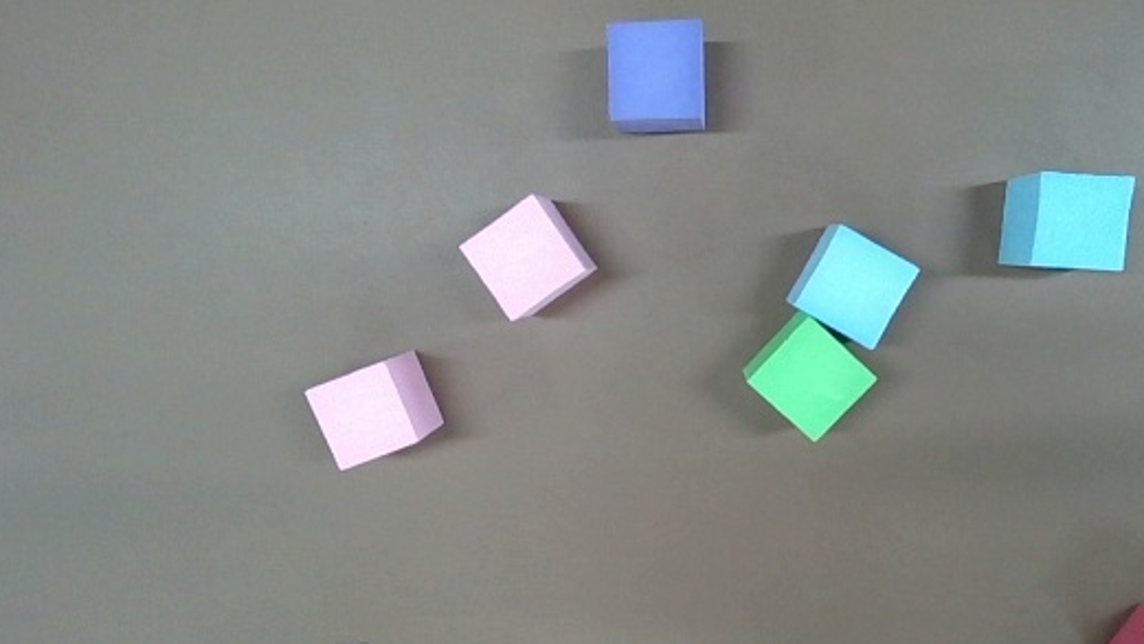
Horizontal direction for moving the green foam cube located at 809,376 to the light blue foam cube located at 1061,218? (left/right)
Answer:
Right
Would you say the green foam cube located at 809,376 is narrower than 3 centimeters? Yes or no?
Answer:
No
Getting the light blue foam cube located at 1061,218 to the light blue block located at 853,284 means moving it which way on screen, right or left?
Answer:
Left
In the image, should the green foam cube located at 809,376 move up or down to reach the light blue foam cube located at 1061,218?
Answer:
Up
